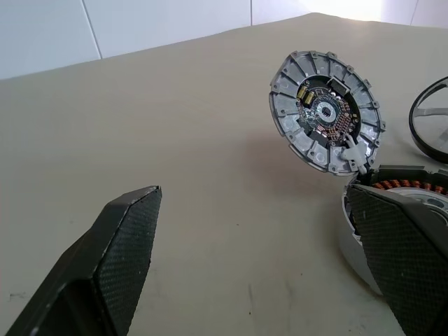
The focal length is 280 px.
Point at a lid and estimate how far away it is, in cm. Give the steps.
Location: (324, 108)
Endpoints: (276, 74), (376, 150)
Span in the image = √((376 − 276)² + (150 − 74)²) = 126 px
Physical span ≈ 8.1 cm
Depth = focal length × physical span / span in the image = 280 × 8.1 / 126 = 18.0 cm
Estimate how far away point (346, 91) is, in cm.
17.4
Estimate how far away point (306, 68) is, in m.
0.170
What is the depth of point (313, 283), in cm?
14.9
